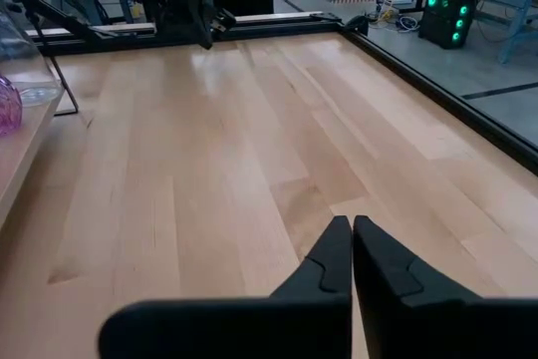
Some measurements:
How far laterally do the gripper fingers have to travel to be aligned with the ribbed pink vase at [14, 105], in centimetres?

About 31.0 centimetres to the left.

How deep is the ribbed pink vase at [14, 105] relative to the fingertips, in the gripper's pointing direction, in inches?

About 8.9 inches.

